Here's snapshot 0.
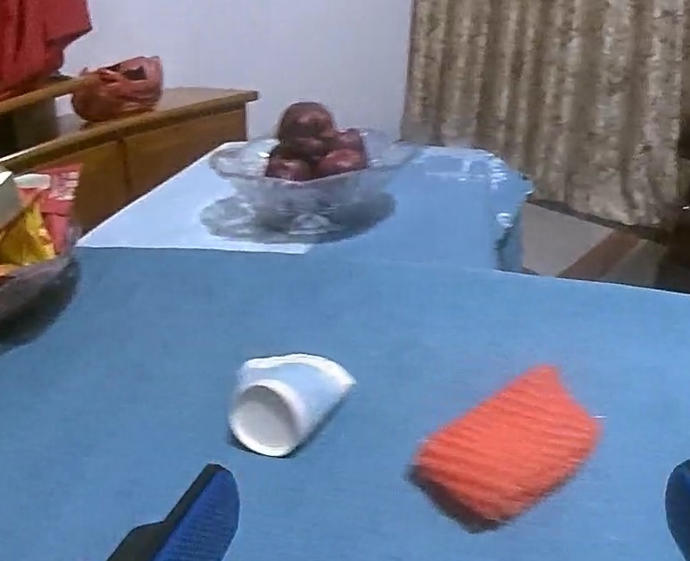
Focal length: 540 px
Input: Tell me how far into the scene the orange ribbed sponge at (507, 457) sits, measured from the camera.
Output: 27.7 cm
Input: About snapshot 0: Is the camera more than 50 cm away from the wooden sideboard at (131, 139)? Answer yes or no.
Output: yes
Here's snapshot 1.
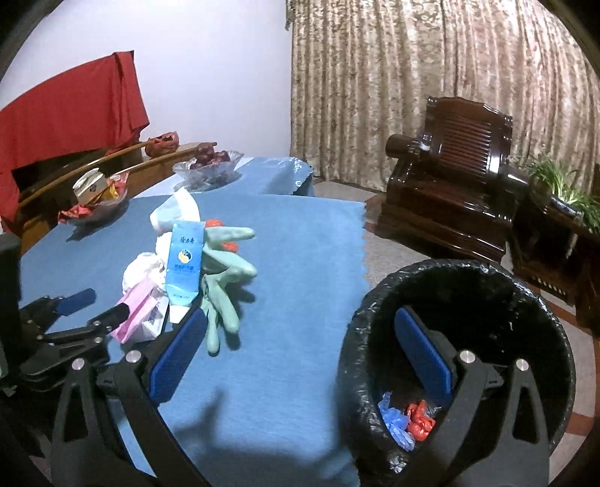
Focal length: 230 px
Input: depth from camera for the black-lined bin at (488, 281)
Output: 26.6 cm
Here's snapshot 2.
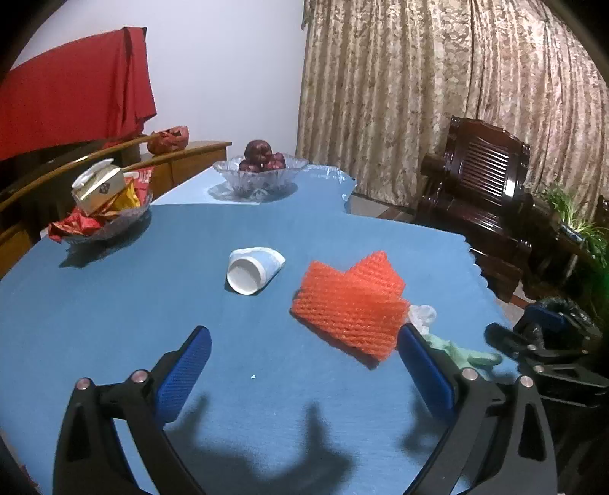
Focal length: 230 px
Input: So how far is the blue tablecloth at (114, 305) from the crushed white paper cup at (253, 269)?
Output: 22.9 cm
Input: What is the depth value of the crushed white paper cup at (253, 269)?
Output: 29.6 cm
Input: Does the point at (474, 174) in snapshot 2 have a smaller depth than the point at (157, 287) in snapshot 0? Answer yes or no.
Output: no
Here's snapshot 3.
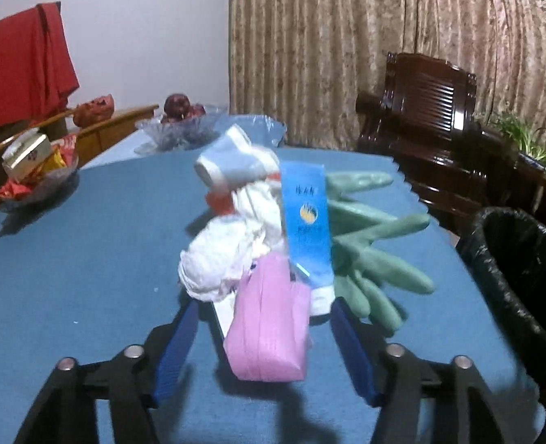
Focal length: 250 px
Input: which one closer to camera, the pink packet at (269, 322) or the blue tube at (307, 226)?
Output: the pink packet
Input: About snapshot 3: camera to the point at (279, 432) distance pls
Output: 12.2 cm
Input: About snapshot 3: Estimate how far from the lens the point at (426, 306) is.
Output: 20.7 cm
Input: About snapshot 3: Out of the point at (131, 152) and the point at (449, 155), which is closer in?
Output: the point at (131, 152)
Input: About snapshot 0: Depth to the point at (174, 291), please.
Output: 53.0 cm
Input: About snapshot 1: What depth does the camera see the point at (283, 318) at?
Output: 27.3 cm
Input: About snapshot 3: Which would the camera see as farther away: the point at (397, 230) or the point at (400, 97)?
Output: the point at (400, 97)
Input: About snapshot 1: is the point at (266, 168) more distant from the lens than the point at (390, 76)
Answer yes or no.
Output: no
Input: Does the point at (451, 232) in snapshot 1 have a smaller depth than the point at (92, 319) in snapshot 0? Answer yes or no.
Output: no
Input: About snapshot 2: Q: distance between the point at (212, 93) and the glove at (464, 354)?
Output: 199.6 cm
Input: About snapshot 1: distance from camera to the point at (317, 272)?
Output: 34.8 cm
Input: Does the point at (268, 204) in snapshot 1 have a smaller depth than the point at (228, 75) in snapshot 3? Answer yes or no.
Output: yes
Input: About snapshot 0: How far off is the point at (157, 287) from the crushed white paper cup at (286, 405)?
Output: 28.2 cm
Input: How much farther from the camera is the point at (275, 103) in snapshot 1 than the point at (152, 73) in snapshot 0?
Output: 86.9 cm
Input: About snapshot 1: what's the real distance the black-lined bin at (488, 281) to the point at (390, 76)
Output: 206.3 cm
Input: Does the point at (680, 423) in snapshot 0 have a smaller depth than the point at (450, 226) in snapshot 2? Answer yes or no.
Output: yes
